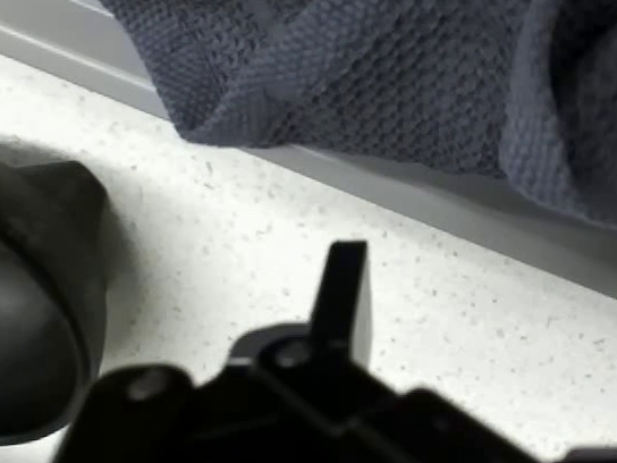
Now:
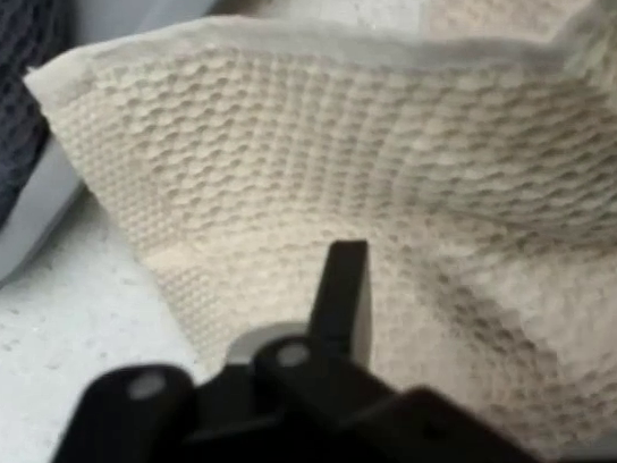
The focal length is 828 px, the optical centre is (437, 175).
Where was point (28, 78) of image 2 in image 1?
out of view
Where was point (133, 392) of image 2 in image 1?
on the gripper
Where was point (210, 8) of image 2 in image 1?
out of view
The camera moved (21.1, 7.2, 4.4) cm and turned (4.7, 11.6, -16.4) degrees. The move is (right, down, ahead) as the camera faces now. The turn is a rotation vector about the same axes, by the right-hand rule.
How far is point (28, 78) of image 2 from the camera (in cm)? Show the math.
Match in image 1: out of view, so can't triangulate
Depth by eye ≈ 20.2 cm
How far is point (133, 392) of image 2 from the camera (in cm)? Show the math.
Match in image 1: it moves with the camera, so can't triangulate
Depth by eye ≈ 10.4 cm
